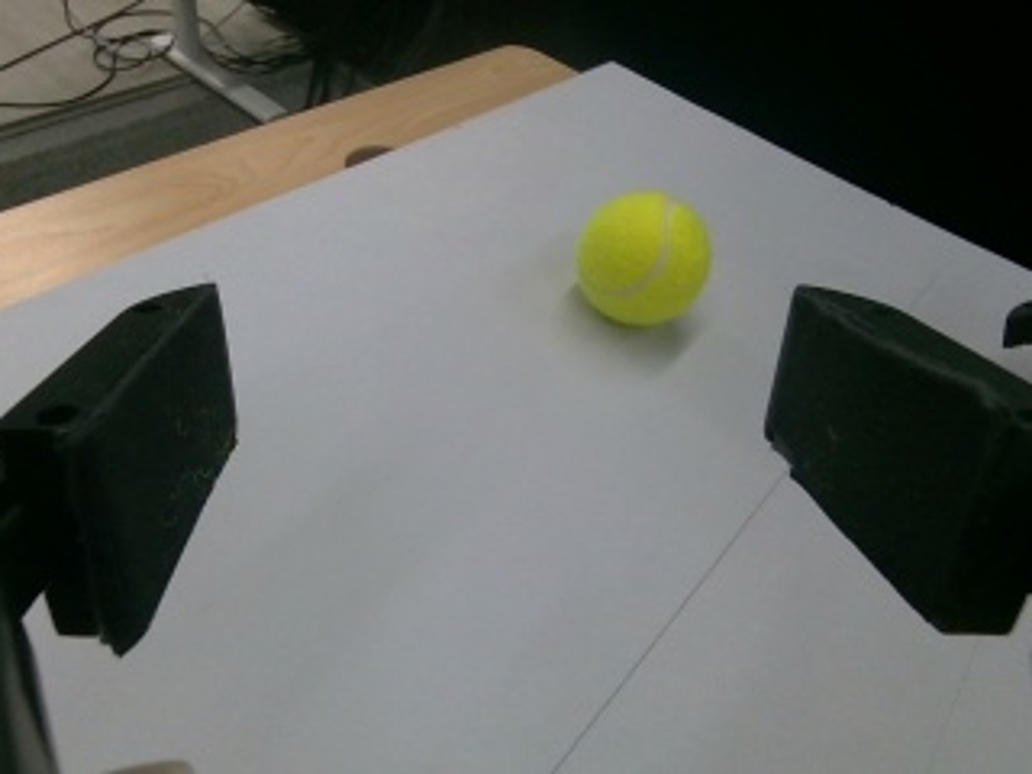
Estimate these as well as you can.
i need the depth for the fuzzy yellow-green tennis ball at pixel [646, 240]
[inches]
Around 13 inches.

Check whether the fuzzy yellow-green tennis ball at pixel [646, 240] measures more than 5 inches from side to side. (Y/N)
N.

